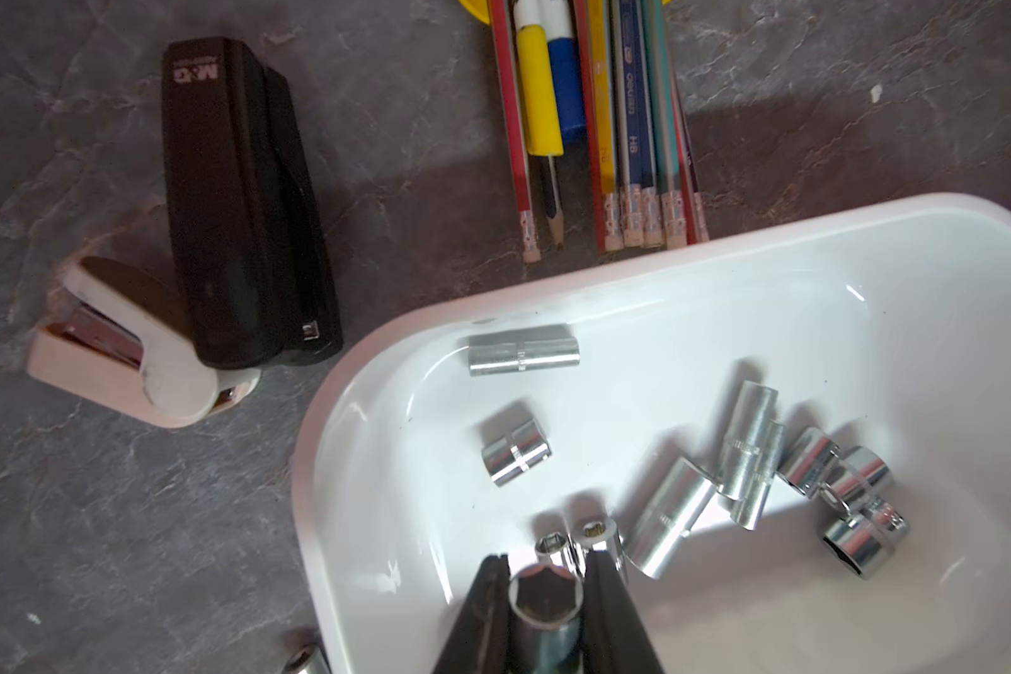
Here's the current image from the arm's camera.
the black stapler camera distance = 13 centimetres
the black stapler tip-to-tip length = 10 centimetres
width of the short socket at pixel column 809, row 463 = 2 centimetres
